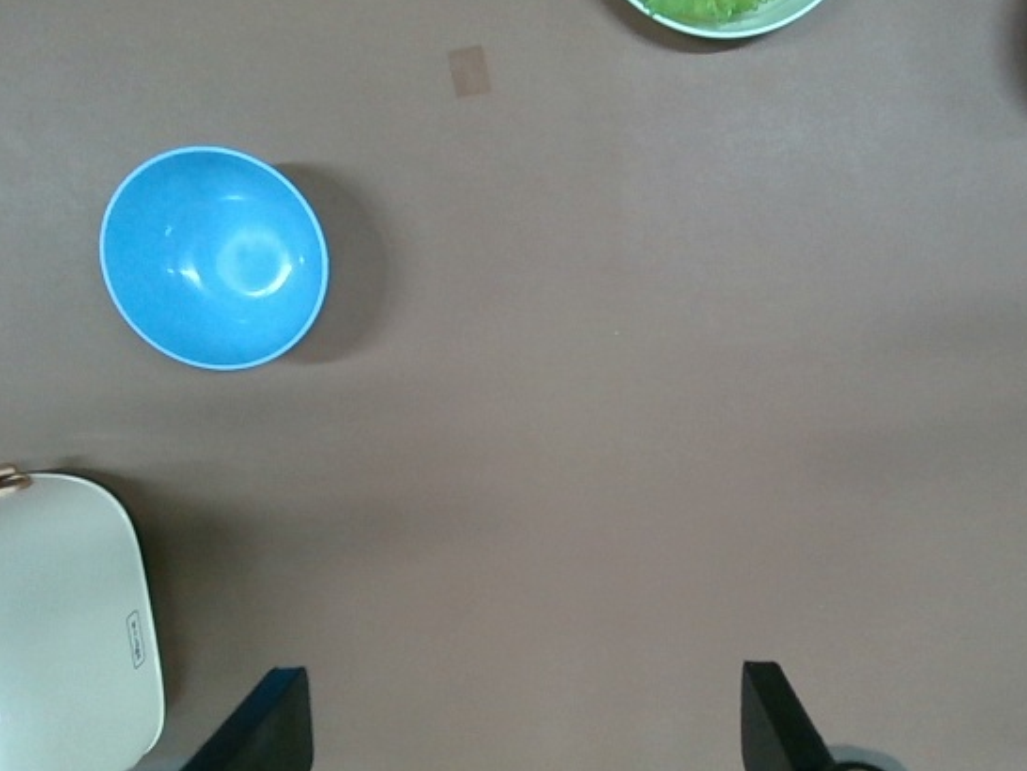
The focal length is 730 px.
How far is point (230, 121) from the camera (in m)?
0.478
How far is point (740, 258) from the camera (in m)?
0.521
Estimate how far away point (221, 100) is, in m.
0.474
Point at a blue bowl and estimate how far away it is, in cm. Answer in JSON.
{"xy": [213, 243], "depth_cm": 48.1}
